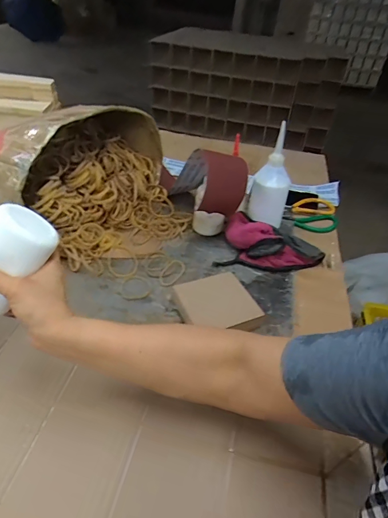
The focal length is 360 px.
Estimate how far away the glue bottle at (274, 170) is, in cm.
69.7
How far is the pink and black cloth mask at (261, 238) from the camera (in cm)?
68.0
